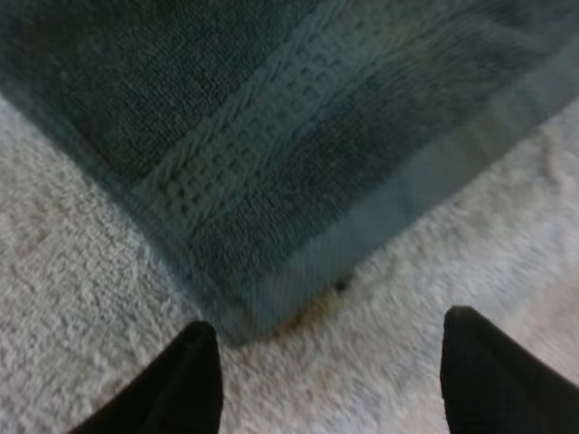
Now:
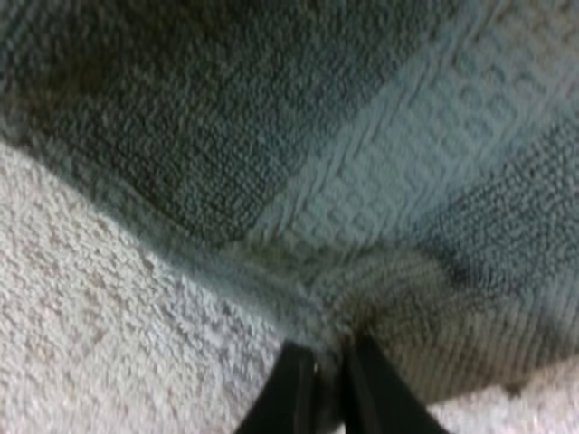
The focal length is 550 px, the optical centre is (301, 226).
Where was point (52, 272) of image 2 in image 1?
[12, 182]
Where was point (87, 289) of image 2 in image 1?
[36, 196]
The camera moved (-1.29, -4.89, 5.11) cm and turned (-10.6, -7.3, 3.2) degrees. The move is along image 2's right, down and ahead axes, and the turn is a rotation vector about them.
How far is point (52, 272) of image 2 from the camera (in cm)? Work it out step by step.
Same point in image 1: (12, 182)
Lens distortion: small
With the camera's turn undone = (12, 182) rotated by (10.6, 7.3, -3.2) degrees = (85, 96)
Parallax in y = 96 - 272 = -176 px
Pixels from centre = 96 - 226 = -130 px
Depth = (focal length · move down - pixels from centre · move ahead) / parallax = (550 · (-4.89) - (-130) · 5.11) / (-176) = (-2689.5 - (-664.3)) / (-176) = -2025.2 / (-176) = 11.5 cm
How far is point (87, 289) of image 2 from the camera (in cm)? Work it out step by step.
Same point in image 1: (36, 196)
Lens distortion: small
With the camera's turn undone = (36, 196) rotated by (10.6, 7.3, -3.2) degrees = (109, 109)
Parallax in y = 109 - 289 = -180 px
Pixels from centre = 109 - 226 = -117 px
Depth = (focal length · move down - pixels from centre · move ahead) / parallax = (550 · (-4.89) - (-117) · 5.11) / (-180) = (-2689.5 - (-597.87)) / (-180) = -2091.63 / (-180) = 11.6 cm
